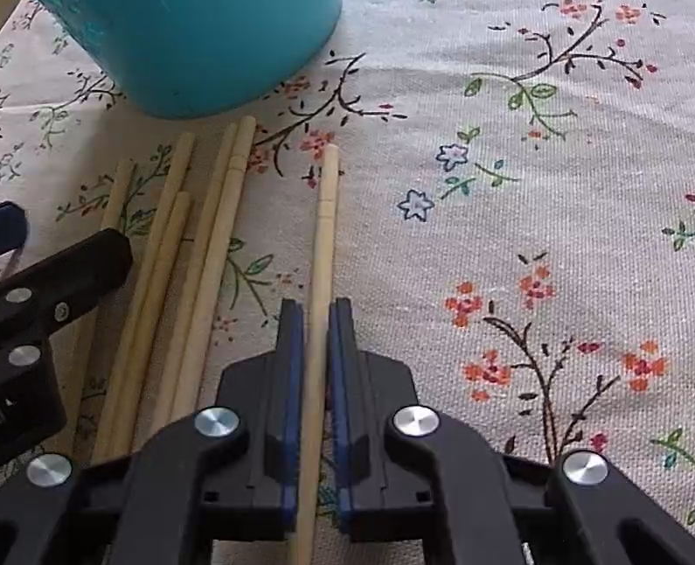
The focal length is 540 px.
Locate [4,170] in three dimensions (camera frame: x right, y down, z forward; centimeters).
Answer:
(-15.8, -4.6, 20.8)

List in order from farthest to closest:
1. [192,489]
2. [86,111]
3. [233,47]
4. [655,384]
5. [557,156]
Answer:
[86,111] > [233,47] > [557,156] > [655,384] > [192,489]

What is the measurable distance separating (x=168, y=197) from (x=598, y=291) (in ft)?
0.42

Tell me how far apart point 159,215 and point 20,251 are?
0.07 meters

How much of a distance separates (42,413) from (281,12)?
139 mm

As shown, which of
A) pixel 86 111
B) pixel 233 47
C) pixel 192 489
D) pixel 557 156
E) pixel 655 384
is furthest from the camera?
pixel 86 111

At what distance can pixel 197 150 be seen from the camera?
0.18 meters

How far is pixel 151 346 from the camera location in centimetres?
14.6

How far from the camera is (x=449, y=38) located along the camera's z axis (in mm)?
166

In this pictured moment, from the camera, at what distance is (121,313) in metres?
0.15

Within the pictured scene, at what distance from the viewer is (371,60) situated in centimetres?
17.2

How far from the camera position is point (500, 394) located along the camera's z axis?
0.12m

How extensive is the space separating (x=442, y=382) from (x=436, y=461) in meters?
0.04

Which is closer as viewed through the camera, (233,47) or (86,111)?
(233,47)

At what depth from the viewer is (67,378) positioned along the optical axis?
0.484 ft

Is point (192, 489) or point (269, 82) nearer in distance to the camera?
point (192, 489)

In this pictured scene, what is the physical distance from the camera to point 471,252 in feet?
0.43

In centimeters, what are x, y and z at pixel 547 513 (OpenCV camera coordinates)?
(2.9, 3.5, 7.0)

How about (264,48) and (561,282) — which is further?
(264,48)

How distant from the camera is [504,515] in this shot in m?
0.07

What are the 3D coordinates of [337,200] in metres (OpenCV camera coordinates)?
(-0.003, -0.023, 0.151)

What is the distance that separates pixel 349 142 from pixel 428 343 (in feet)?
0.22

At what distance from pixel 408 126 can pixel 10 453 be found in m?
0.14
